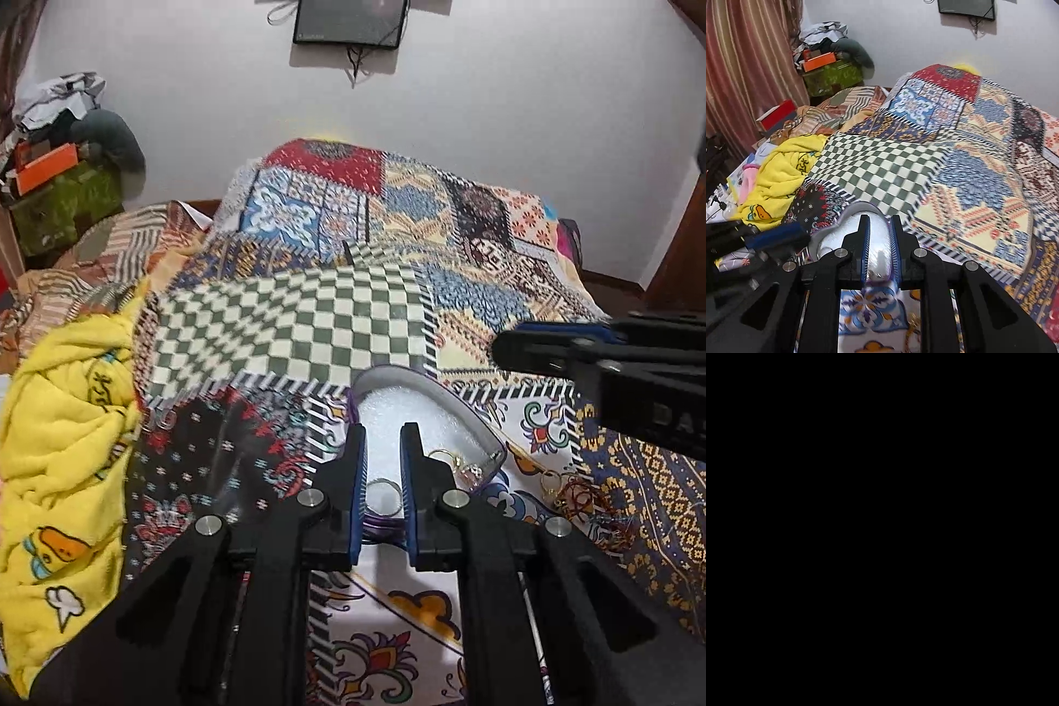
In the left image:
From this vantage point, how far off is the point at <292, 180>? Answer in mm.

532

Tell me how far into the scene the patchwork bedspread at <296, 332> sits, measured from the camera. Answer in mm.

243

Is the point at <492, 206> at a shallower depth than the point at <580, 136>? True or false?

True.

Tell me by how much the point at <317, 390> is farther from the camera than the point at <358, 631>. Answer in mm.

106

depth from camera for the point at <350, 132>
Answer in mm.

1162

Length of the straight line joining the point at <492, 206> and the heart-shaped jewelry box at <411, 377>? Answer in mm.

606

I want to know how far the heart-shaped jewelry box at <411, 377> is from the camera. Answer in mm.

209

